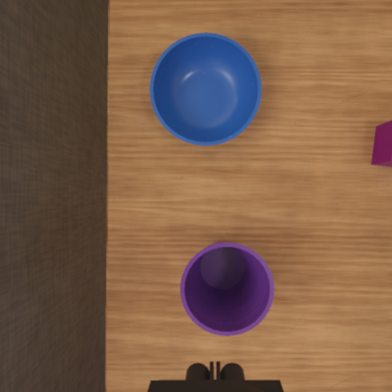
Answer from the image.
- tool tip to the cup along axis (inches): 6.9
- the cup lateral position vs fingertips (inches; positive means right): 0.5
